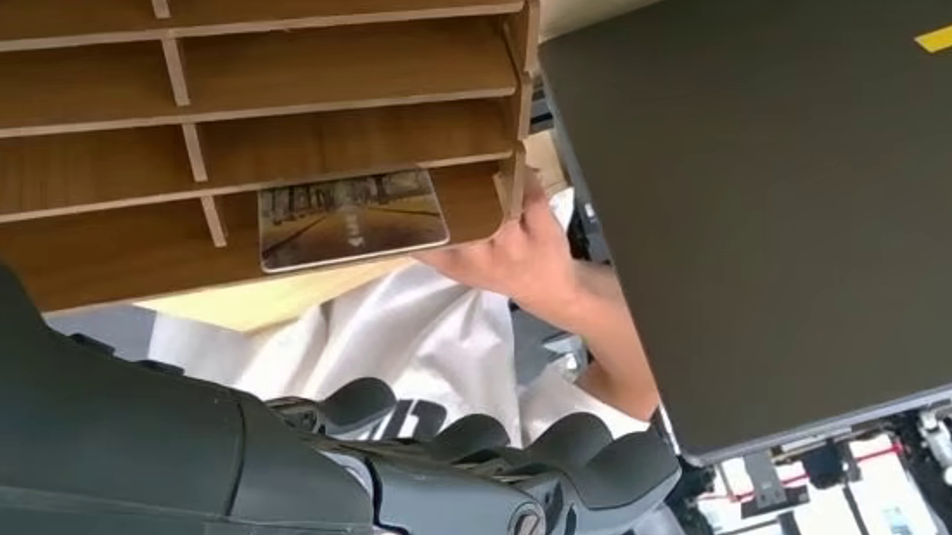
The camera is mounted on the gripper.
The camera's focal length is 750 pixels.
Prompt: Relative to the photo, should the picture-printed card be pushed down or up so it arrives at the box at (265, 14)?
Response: up

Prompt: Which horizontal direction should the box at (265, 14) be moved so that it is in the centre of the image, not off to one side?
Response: right

